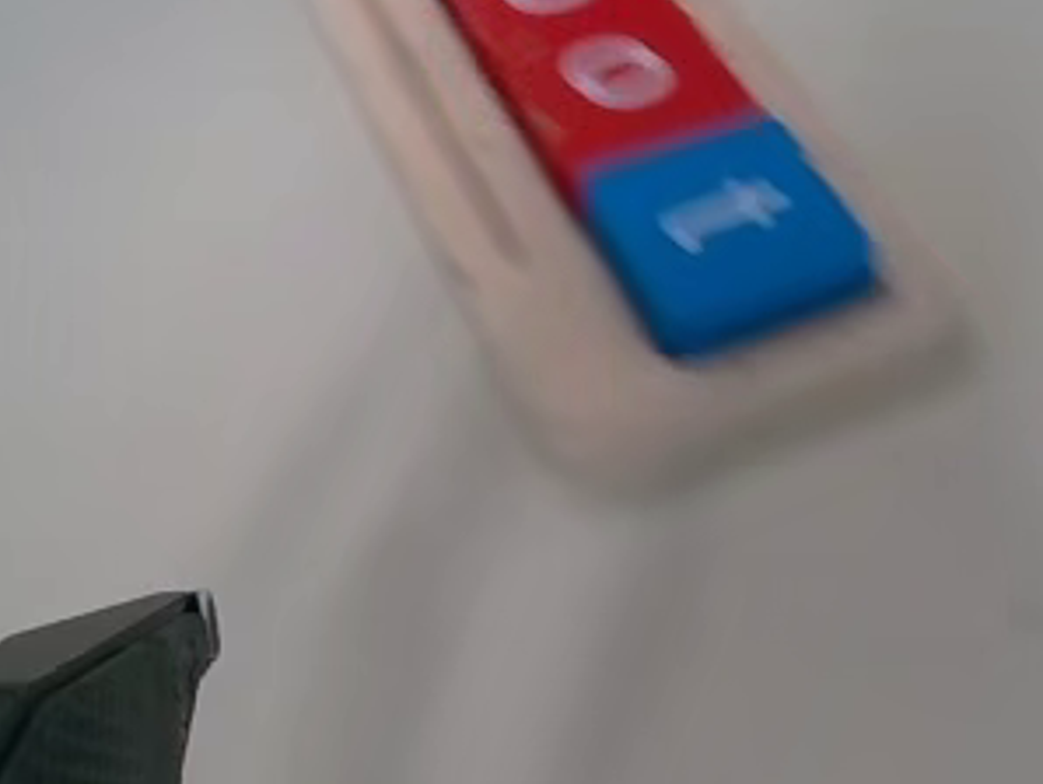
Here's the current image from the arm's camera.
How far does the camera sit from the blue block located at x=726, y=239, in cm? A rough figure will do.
About 20 cm.
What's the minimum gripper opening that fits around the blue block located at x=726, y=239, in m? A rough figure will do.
Roughly 0.03 m.
